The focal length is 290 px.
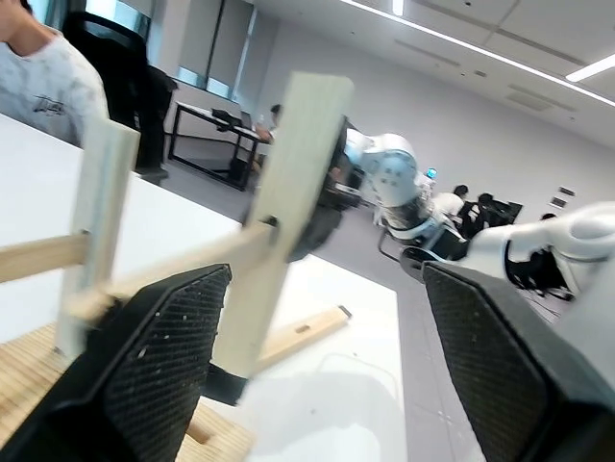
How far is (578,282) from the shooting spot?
26.6 cm

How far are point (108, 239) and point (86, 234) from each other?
19 mm

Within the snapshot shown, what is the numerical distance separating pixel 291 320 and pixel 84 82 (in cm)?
103.1

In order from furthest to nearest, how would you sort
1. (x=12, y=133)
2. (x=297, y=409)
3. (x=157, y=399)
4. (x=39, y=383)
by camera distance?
(x=12, y=133), (x=297, y=409), (x=39, y=383), (x=157, y=399)

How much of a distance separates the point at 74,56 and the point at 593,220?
51.87 inches

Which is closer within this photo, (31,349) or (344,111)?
(344,111)

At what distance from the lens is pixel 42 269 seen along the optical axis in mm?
214

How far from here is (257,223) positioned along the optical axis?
19.1cm

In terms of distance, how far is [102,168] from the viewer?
0.747 feet

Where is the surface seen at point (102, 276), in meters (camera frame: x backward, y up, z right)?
(-0.246, -0.021, -0.181)

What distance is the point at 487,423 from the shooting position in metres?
0.07

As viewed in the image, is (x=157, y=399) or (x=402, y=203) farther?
(x=402, y=203)

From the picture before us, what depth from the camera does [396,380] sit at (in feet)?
1.47

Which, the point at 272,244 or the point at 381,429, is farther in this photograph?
the point at 381,429

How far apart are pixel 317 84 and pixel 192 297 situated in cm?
15.9

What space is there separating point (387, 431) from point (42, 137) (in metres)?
1.08

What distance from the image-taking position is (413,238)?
1.207 ft

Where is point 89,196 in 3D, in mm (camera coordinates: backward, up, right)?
(-233, 43, -182)

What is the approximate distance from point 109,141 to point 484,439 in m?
0.28

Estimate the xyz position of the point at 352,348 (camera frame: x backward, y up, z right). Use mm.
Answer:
(-477, -160, 57)

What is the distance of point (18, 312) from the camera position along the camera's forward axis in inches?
12.17

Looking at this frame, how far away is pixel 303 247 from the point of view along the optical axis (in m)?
0.20

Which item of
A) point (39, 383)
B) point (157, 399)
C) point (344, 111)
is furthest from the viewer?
point (39, 383)
